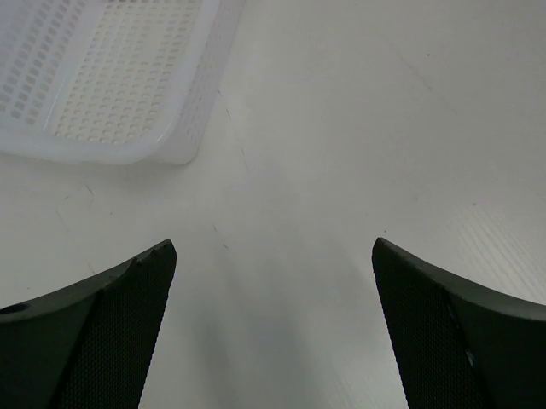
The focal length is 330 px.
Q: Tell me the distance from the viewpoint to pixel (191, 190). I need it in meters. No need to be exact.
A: 0.32
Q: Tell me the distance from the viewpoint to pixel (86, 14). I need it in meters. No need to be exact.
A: 0.40
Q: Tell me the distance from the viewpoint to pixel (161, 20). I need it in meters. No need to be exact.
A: 0.38
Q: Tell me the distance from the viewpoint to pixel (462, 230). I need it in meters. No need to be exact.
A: 0.25
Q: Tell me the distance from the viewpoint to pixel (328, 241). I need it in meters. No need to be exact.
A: 0.27
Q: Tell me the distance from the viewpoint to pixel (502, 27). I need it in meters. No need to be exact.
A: 0.29
